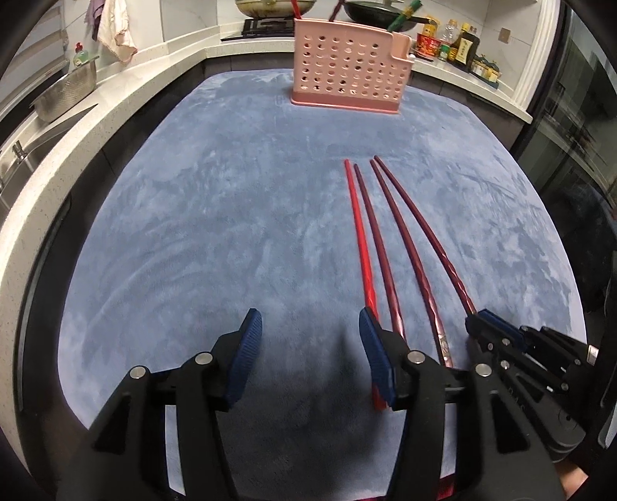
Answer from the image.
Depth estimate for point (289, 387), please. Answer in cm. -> 13.7 cm
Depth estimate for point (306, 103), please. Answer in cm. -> 32.3 cm
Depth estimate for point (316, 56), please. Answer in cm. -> 25.4 cm
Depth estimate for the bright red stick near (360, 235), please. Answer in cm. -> 19.9 cm
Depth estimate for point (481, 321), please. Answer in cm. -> 14.4 cm
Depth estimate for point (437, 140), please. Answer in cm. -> 31.0 cm
